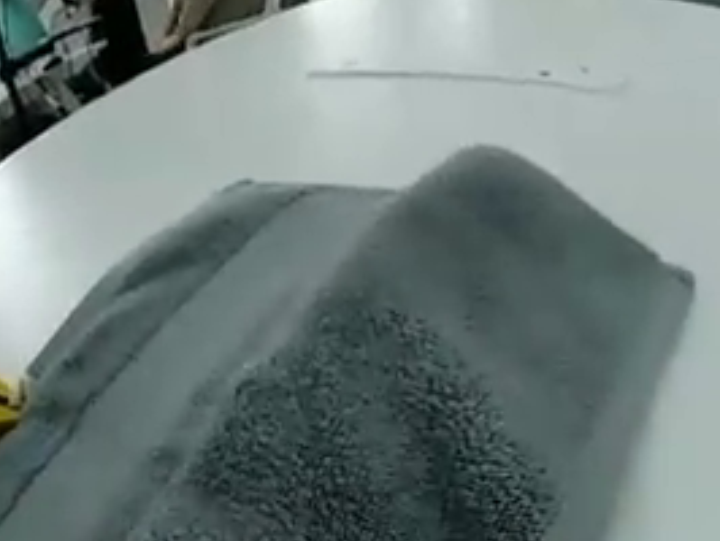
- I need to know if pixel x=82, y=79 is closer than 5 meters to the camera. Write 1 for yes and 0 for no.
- 1
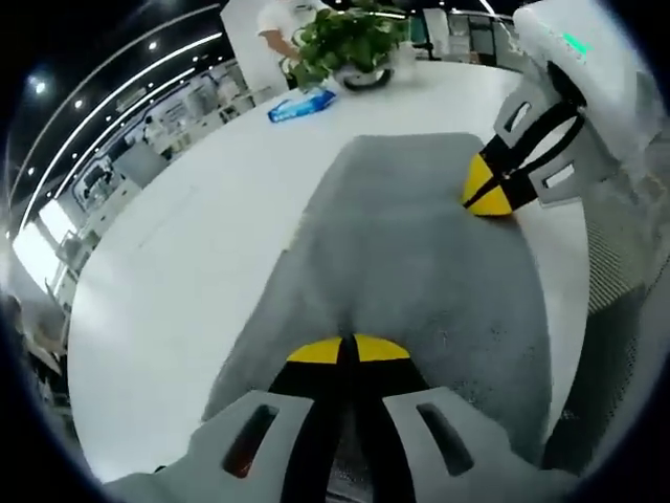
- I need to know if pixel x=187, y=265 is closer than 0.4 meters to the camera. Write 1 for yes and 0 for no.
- 1
